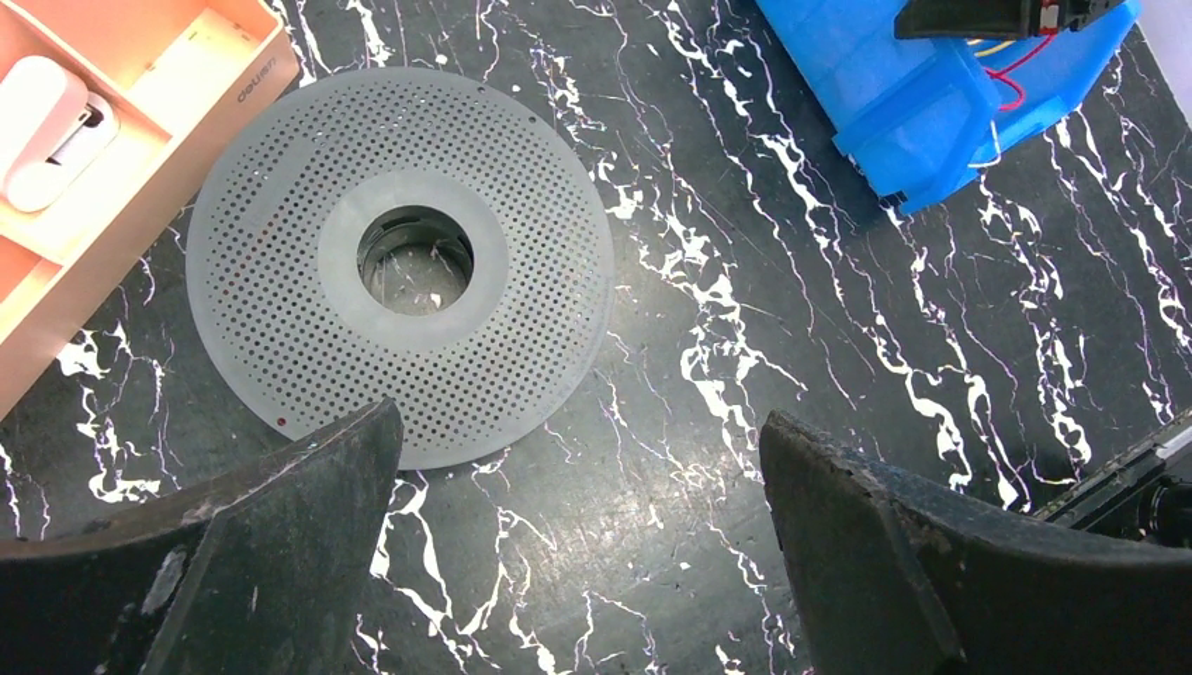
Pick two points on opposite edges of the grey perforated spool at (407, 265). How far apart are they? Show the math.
Physical size: about 19.6 cm
Edge pixels: (195, 209), (605, 318)
Size in pixels = sqrt((605 - 195)^2 + (318 - 209)^2) = 424 px
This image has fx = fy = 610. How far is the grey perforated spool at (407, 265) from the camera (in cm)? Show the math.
Distance from the camera = focal length * physical size / size in pixels = 610 * 19.6 / 424 = 28.2 cm
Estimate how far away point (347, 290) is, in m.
0.282
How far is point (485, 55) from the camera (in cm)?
38.6
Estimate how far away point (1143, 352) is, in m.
0.483
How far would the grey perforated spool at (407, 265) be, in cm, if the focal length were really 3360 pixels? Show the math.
Distance from the camera = focal length * physical size / size in pixels = 3360 * 19.6 / 424 = 155.3 cm
